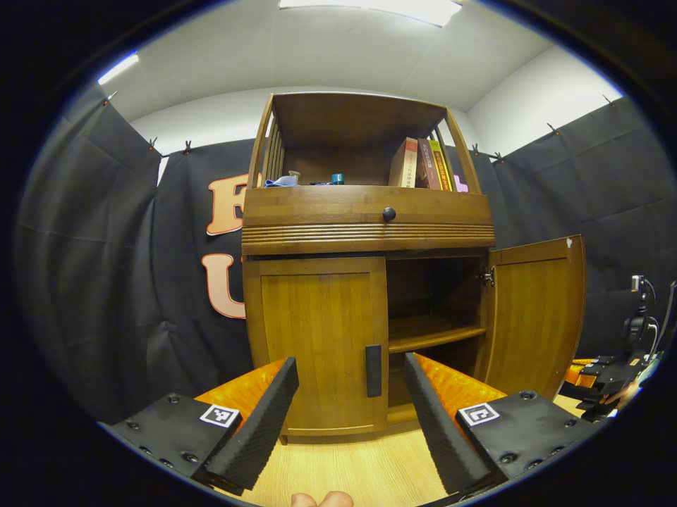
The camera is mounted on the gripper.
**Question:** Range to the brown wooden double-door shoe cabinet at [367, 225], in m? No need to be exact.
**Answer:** 0.42 m

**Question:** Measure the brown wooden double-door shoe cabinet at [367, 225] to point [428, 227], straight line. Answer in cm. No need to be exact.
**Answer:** 13 cm

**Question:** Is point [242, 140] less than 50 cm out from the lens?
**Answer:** no

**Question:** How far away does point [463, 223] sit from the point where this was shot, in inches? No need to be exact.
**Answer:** 17 in

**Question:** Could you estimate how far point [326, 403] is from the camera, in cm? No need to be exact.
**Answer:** 39 cm

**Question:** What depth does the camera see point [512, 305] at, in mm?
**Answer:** 365 mm

